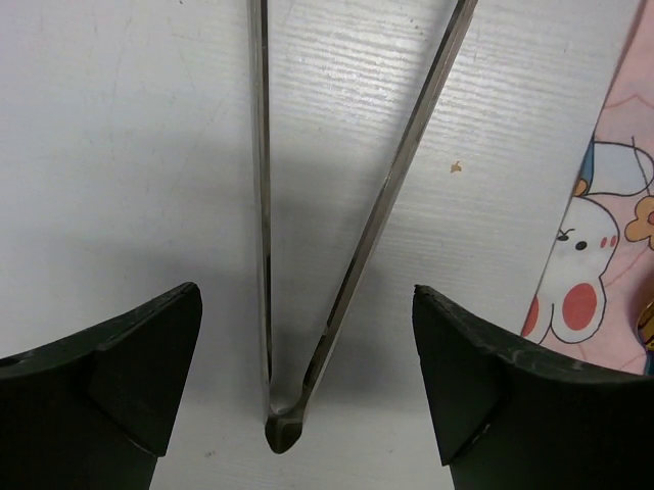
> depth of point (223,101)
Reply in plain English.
16.0 cm, roughly.
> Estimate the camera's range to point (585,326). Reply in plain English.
I'd estimate 18.2 cm.
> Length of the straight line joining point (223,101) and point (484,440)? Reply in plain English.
The distance is about 14.6 cm.
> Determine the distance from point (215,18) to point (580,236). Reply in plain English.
My estimate is 17.5 cm.
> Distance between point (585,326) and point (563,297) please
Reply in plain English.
I'd say 1.9 cm.
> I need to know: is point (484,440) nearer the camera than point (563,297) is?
yep
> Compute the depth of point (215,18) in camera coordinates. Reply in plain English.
About 15.2 cm from the camera.
